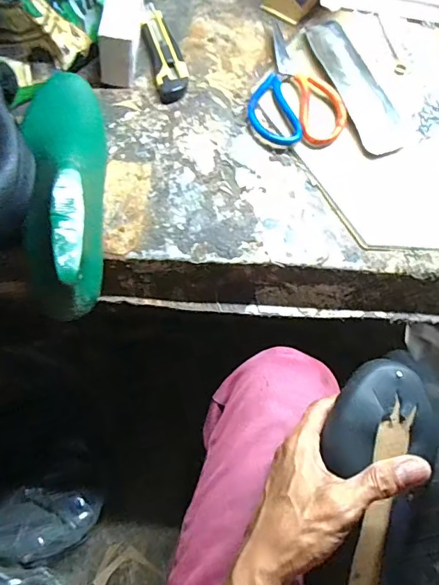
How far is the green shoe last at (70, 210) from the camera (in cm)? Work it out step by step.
Edges: (63, 71), (66, 319)
Real size ≈ 23.9 cm
Apparent size = √((66 − 63)² + (319 − 71)²) = 248 px
Focal length ≈ 460 px
Depth = focal length × real size ÷ apparent size = 460 × 23.9 ÷ 248 = 44.3 cm
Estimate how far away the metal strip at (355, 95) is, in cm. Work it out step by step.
Edges: (323, 22), (392, 152)
Real size ≈ 17.2 cm
Apparent size = √((392 − 323)² + (152 − 22)²) = 147 px
Depth = focal length × real size ÷ apparent size = 460 × 17.2 ÷ 147 = 53.8 cm
